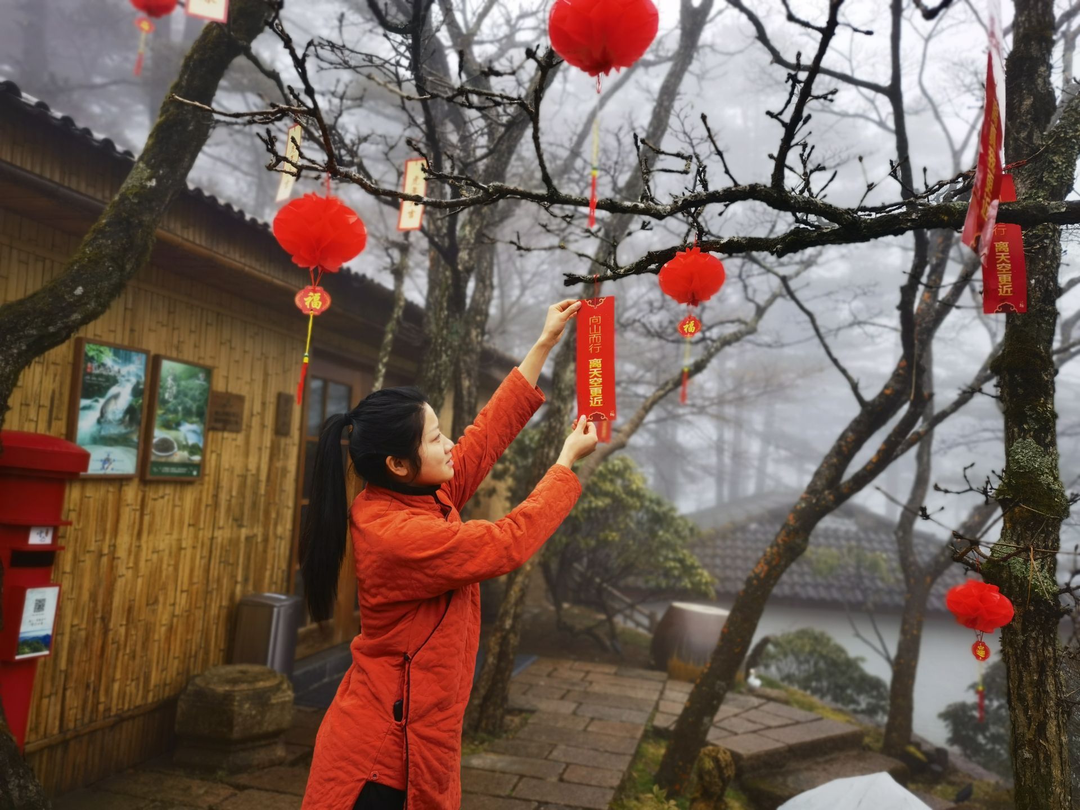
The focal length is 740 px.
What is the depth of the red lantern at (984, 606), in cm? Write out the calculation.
Endpoints: (946, 605), (1012, 605)
Real size ≈ 27.0 cm
Size in the image = 1012 - 946 = 66 px
Distance = focal length * real size / size in the image = 740 * 27.0 / 66 = 302.7 cm
